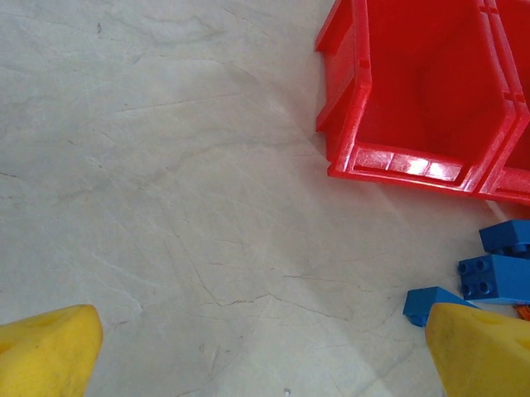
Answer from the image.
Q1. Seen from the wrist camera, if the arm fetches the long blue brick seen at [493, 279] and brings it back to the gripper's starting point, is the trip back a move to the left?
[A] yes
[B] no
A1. A

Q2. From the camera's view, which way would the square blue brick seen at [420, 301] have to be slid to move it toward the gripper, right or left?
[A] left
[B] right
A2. A

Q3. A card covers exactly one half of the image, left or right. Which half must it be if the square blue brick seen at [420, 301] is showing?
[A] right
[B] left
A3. B

